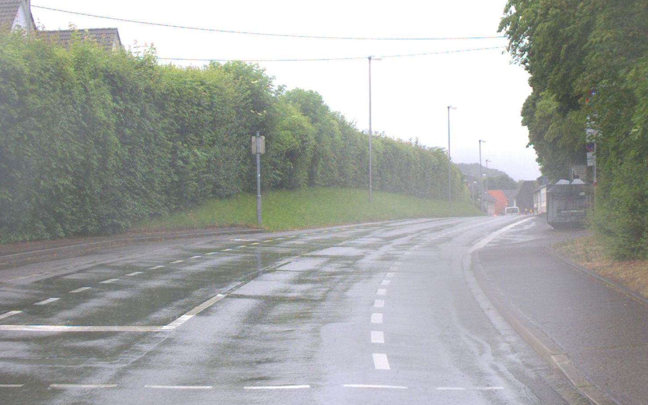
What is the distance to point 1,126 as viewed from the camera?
102 ft

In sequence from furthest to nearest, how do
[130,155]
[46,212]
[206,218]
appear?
[206,218]
[130,155]
[46,212]

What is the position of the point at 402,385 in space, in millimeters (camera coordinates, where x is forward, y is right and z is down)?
(11177, 578, 1338)

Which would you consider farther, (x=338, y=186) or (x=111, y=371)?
(x=338, y=186)

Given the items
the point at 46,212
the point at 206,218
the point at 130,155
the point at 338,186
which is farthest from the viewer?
the point at 338,186

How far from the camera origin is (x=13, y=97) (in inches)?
1234

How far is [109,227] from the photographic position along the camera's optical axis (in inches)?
1557

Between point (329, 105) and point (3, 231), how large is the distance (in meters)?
36.8

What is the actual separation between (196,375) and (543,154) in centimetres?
324

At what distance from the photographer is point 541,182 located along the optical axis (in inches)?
436

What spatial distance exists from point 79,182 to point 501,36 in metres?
25.7

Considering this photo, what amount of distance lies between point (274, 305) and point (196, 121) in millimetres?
8271

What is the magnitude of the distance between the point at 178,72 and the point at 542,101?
3460 cm

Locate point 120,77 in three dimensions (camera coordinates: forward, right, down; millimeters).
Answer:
(39685, -5326, -3271)

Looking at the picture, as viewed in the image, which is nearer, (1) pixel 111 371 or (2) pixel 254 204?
(1) pixel 111 371

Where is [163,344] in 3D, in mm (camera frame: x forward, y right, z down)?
(14164, -1496, 1318)

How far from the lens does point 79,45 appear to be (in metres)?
40.7

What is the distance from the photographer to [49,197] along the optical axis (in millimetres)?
34540

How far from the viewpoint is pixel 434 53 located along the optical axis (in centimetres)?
1105

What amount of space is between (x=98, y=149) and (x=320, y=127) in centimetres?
2547

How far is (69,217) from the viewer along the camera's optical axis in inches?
1440

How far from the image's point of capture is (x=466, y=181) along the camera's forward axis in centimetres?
1100

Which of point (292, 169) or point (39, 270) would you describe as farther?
point (292, 169)
